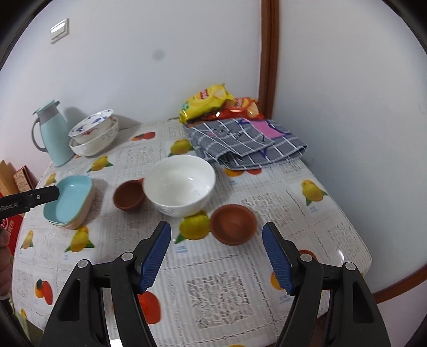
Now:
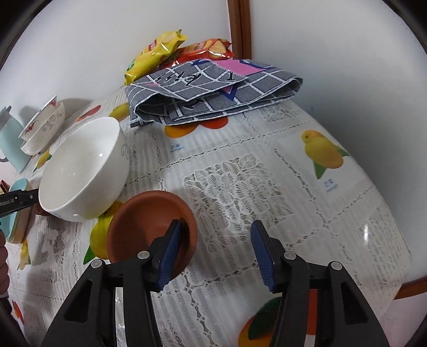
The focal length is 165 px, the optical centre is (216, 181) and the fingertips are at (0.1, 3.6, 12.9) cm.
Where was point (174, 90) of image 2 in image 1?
[229, 143]
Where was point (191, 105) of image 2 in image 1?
[241, 158]
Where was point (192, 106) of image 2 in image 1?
[242, 158]
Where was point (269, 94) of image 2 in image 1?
[286, 156]
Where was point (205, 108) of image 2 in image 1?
[249, 161]
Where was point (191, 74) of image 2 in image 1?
[237, 131]
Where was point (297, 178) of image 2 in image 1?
[297, 205]
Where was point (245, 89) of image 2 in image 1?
[272, 150]
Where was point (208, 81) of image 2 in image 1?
[248, 139]
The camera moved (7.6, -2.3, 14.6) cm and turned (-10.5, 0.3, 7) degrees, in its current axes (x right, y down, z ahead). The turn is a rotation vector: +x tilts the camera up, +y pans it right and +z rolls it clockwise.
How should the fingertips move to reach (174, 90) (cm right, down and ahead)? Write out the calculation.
In image 1: (229, 143)
Lens distortion: too large to triangulate
Estimated depth: about 21.3 cm
Right of the camera: about -6.4 cm
Down from the camera: about -13.7 cm
From the fingertips = (right, down, depth) - fingertips = (-6.4, -13.7, 21.3) - (0.1, 3.6, 12.9) = (-6.5, -17.3, 8.4) cm
Between the fingers? no
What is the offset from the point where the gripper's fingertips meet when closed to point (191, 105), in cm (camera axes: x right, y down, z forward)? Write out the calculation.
In image 1: (241, 158)
Lens distortion: too large to triangulate
Estimated depth: about 19.7 cm
Right of the camera: about -3.4 cm
Down from the camera: about -9.9 cm
From the fingertips = (right, down, depth) - fingertips = (-3.4, -9.9, 19.7) - (0.1, 3.6, 12.9) = (-3.5, -13.5, 6.8) cm
Between the fingers? no
